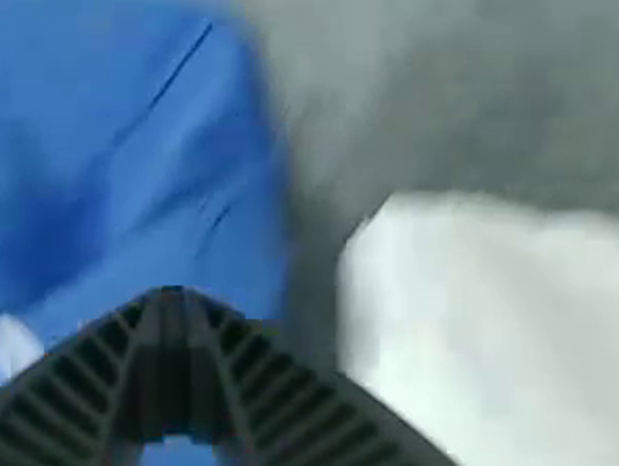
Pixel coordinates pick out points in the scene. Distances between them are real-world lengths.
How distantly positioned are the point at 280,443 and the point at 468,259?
0.545 feet

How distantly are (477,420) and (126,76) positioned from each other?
0.439 ft

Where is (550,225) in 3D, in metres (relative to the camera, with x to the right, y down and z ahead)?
(0.065, -0.002, 0.261)

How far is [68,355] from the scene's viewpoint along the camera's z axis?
0.113m

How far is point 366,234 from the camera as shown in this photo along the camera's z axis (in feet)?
0.862

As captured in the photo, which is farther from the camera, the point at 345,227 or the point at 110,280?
the point at 345,227

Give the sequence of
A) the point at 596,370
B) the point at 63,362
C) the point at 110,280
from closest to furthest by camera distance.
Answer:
the point at 63,362
the point at 110,280
the point at 596,370

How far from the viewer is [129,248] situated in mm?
219

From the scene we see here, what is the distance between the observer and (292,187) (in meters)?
0.266

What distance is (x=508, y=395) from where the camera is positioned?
25.3 cm

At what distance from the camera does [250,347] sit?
0.117 m

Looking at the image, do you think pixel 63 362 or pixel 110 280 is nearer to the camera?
pixel 63 362

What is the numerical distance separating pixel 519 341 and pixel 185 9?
0.130 m

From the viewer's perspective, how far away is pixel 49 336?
211 millimetres

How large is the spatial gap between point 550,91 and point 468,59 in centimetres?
2.4

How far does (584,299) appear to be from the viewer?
25.6 cm

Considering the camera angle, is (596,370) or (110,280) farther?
(596,370)

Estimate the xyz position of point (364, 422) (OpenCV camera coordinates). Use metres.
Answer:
(0.006, 0.020, 0.103)

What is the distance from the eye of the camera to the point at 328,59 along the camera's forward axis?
0.273m

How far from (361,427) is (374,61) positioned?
18.3cm

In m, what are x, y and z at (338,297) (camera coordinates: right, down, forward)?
(0.008, 0.017, 0.260)

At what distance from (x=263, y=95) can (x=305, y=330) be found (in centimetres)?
6.6

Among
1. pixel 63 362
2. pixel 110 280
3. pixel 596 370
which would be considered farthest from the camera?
pixel 596 370
